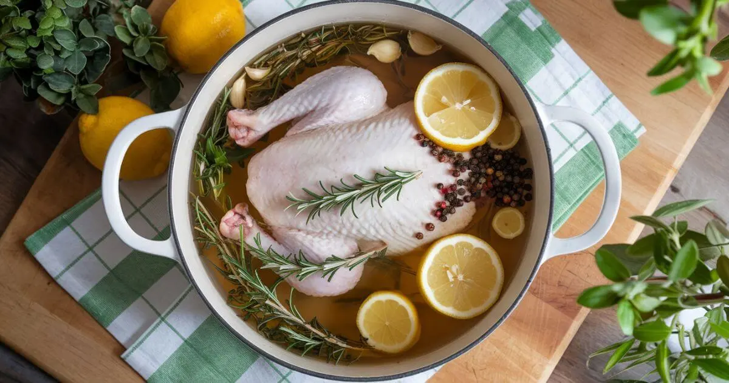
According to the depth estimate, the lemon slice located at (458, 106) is 57.3 centimetres from the camera.
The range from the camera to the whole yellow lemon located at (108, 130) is 57.3 centimetres.
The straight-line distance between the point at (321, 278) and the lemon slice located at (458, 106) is 17.4 centimetres.
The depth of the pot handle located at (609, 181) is 52.3 centimetres.
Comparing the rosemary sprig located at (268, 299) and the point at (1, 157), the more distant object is the point at (1, 157).
